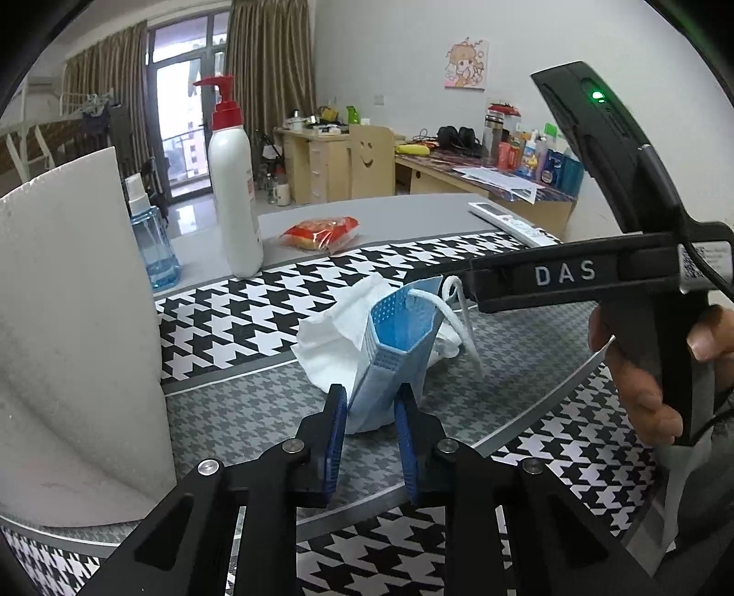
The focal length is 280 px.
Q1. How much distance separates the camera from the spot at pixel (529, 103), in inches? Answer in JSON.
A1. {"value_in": 30.9}

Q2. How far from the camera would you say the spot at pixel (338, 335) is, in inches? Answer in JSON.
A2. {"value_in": 5.6}

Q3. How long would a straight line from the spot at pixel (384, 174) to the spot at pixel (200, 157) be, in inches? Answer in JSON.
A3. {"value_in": 125.7}

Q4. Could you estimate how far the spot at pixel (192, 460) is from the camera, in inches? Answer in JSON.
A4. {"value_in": 5.0}

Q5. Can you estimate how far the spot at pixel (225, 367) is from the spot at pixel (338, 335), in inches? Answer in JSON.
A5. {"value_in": 3.8}

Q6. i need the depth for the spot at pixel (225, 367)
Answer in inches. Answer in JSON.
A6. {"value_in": 7.1}

